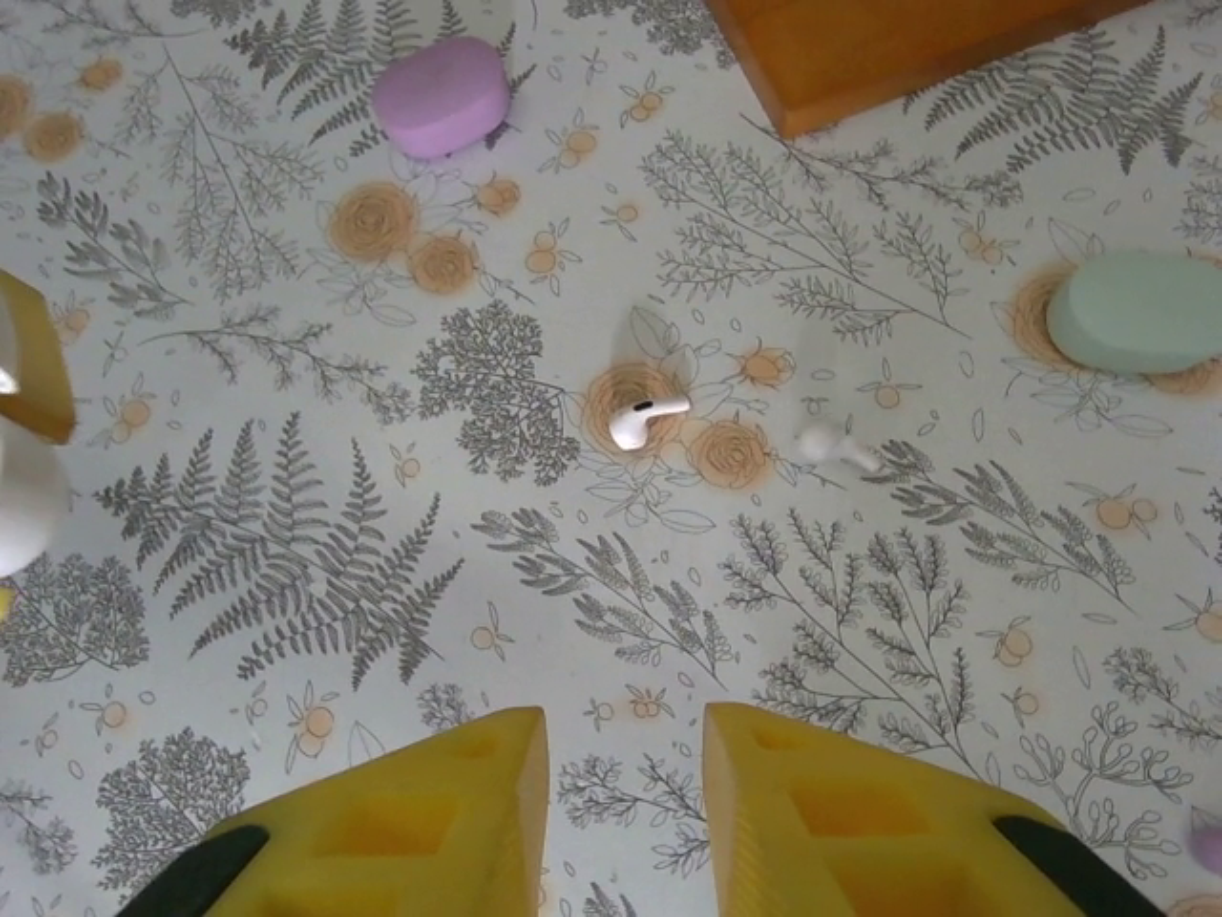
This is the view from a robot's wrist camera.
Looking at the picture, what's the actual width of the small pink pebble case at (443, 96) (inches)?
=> about 2.2 inches
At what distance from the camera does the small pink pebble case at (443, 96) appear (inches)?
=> about 12.3 inches
